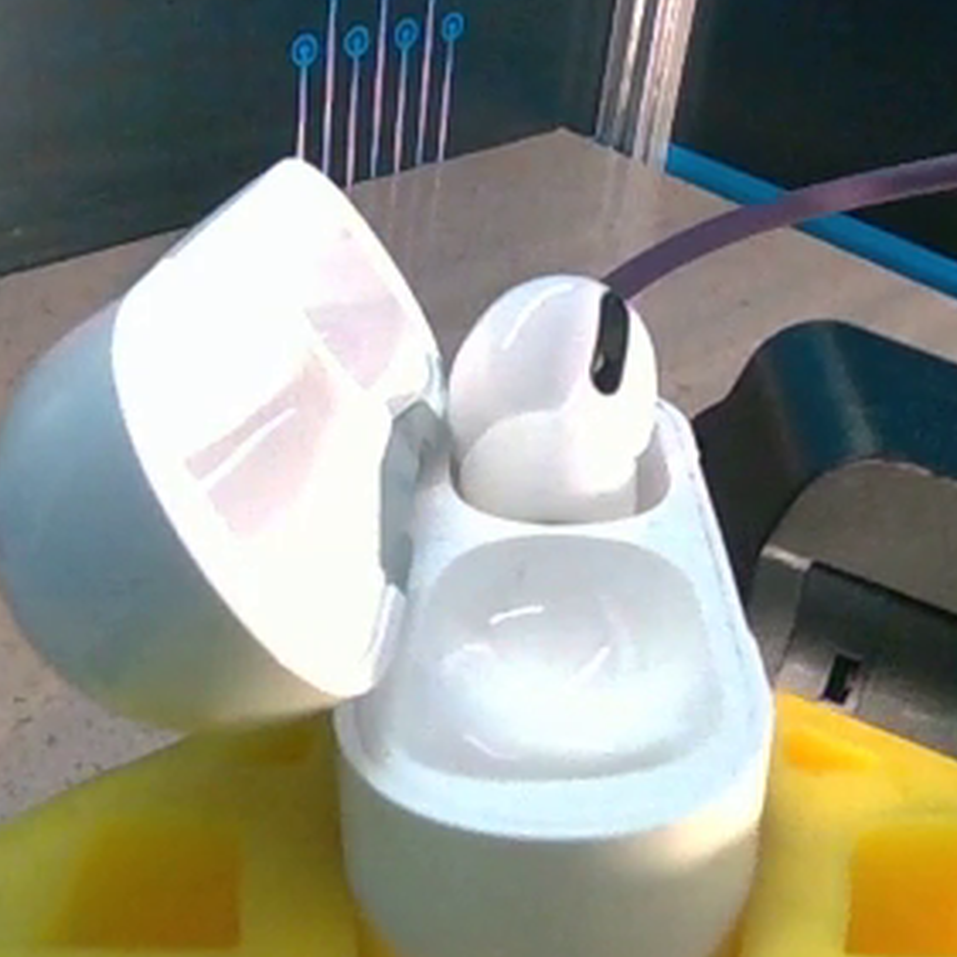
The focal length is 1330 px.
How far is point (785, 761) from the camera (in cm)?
7.3
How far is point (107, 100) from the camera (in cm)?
63.6
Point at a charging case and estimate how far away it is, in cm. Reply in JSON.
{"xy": [233, 532], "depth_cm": 5.6}
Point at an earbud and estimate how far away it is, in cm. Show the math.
Position in the image: (550, 379)
Endpoints: (447, 400), (655, 400)
Apparent span = 655 - 447 = 208 px
True span ~ 1.4 cm
Distance from the camera = focal length * true span / apparent span = 1330 * 1.4 / 208 = 9.0 cm
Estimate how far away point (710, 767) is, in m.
0.059
